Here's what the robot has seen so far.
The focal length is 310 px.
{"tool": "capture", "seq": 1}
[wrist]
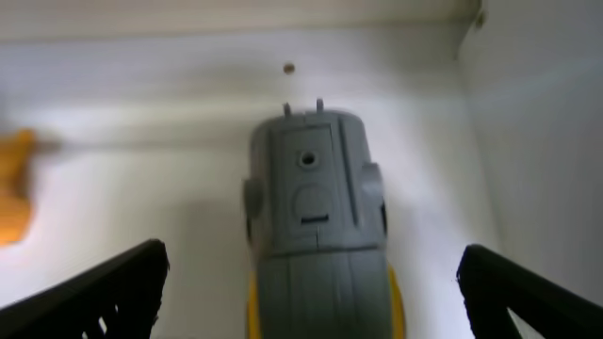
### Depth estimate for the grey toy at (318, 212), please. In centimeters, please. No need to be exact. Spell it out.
ten centimetres

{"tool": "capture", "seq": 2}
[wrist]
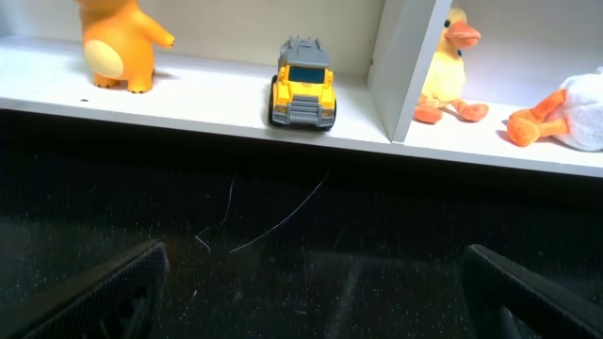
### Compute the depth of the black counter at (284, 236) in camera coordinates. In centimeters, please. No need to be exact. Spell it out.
thirty centimetres

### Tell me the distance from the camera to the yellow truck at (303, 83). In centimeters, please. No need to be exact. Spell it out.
twenty-seven centimetres

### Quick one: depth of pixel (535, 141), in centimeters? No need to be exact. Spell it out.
thirty-three centimetres

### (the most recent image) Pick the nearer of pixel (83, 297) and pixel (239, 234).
pixel (83, 297)

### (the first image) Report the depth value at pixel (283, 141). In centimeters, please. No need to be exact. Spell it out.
eleven centimetres

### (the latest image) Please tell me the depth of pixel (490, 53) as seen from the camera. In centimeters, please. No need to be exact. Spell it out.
thirty-eight centimetres

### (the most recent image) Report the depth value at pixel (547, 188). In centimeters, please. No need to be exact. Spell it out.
forty-two centimetres

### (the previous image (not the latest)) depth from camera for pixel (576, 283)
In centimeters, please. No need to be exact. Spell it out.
eleven centimetres

